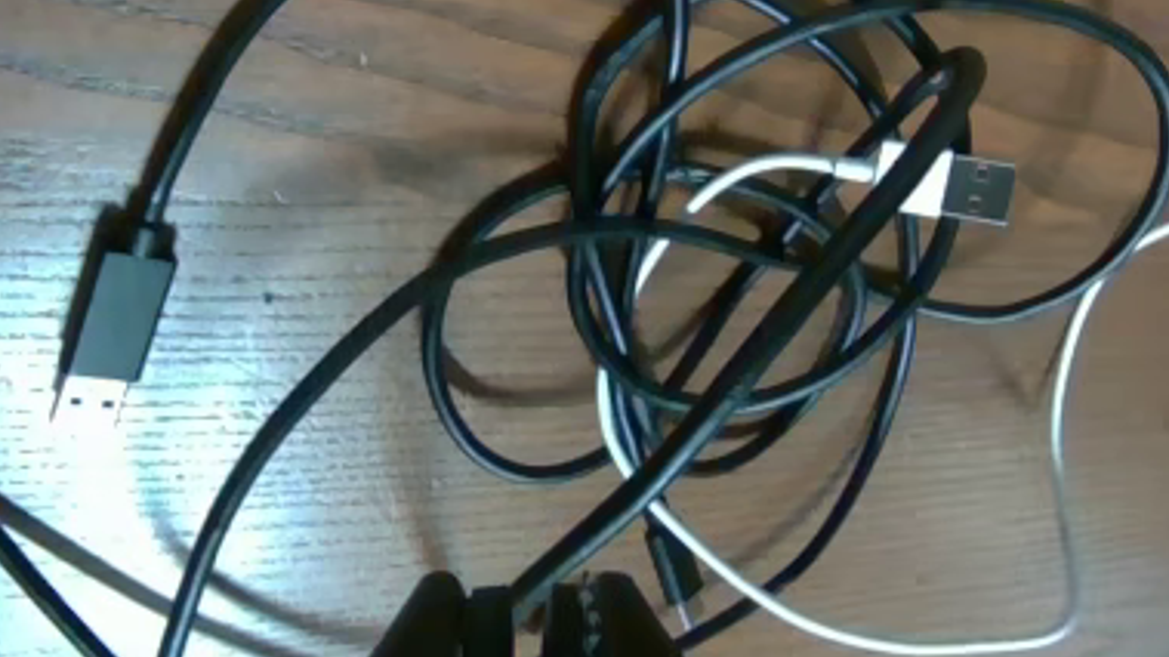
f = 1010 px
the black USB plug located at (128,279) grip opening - 0.6 in.
